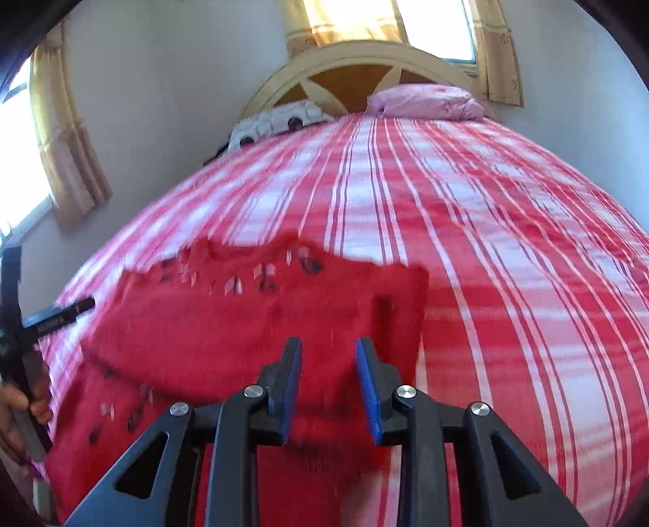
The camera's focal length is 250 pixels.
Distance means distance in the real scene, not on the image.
- Euclidean distance the point at (x=209, y=209) to the point at (x=267, y=380): 0.486 m
- camera depth of the point at (x=267, y=380): 0.084 m
- more distant: the point at (x=207, y=95) or the point at (x=306, y=268): the point at (x=207, y=95)
- the point at (x=209, y=209) distance from viewpoint: 0.473 m
- the point at (x=349, y=412) z-depth: 0.117 m
- distance the point at (x=220, y=372) to the point at (x=349, y=412): 0.102 m
